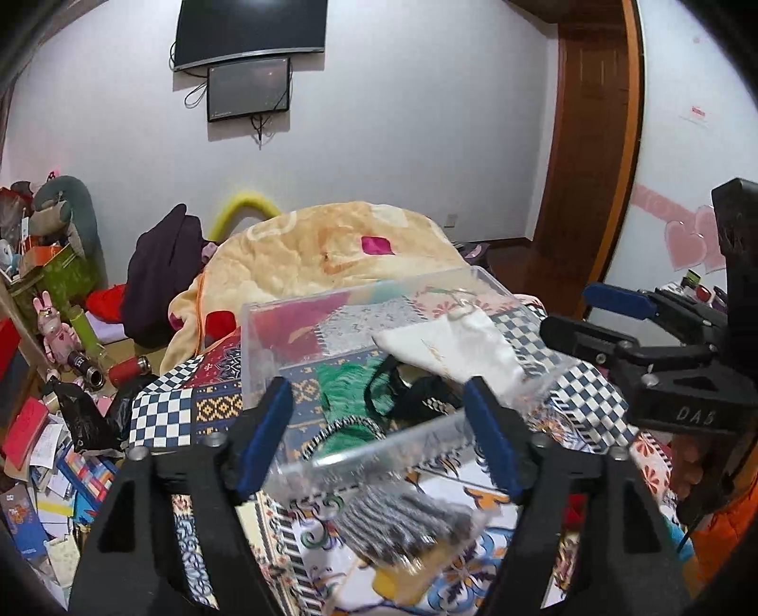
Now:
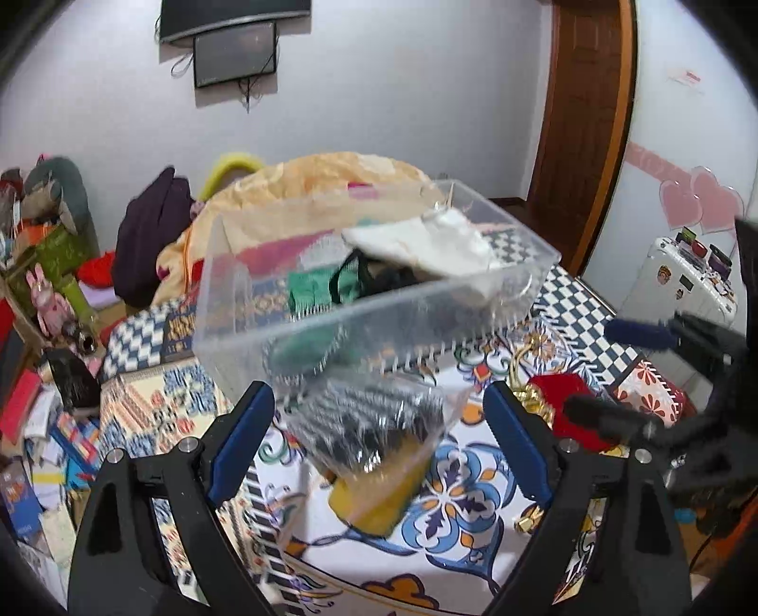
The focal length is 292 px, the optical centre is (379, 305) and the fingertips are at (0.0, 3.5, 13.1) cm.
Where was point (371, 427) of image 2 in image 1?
[414, 540]
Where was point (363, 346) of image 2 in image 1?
[397, 455]
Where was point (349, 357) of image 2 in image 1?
[383, 462]
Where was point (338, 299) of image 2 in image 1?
[371, 405]
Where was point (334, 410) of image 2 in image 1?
[379, 521]
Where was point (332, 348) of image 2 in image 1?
[370, 459]
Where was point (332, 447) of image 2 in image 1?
[381, 553]
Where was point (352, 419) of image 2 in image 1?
[398, 532]
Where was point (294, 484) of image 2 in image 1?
[336, 566]
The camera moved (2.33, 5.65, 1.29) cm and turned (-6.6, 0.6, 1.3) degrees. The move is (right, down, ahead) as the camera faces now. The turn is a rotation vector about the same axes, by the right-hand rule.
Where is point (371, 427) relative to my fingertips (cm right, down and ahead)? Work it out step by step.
Match in image 1: (414, 540)
Lens distortion: too large to triangulate
Depth by eye ≈ 11.7 cm
Right of the camera ≈ -0.4 cm
Down from the camera ≈ 5.2 cm
From the fingertips = (right, down, depth) - fingertips = (-0.4, 5.2, 11.7) - (0.0, 3.5, 13.1) = (-0.4, 1.7, -1.4) cm
Between the fingers? maybe
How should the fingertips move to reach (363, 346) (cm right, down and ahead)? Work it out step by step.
Match in image 1: (397, 455)
Lens distortion: too large to triangulate
Depth by eye ≈ 17.8 cm
Right of the camera = (x - centre x) * depth / focal length = (363 - 379) * 17.8 / 292 = -1.0 cm
Down from the camera = (y - centre y) * depth / focal length = (346 - 305) * 17.8 / 292 = 2.5 cm
From the fingertips = (right, down, depth) - fingertips = (-1.0, 2.5, 17.8) - (0.0, 3.5, 13.1) = (-1.0, -1.0, 4.7) cm
Between the fingers? no
